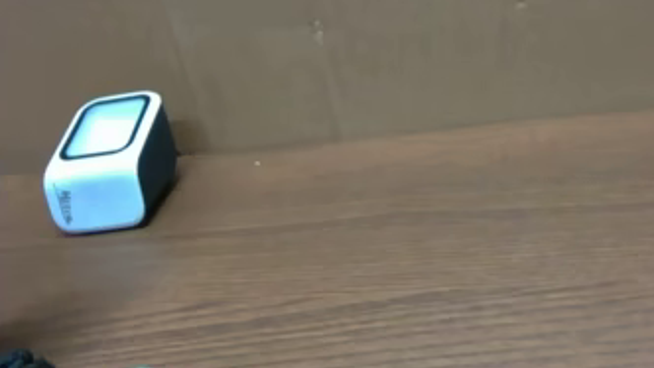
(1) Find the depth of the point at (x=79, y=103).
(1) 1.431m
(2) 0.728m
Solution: 2
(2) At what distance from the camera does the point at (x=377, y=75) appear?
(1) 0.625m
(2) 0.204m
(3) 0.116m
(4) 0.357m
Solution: 1
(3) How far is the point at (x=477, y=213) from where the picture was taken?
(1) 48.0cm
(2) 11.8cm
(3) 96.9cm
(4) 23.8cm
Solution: 1
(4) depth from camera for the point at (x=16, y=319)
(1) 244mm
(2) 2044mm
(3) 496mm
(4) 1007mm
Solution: 3
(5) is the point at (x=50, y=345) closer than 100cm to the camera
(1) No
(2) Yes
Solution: 2
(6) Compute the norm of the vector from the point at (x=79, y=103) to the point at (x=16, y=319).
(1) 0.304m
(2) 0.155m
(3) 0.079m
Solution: 1
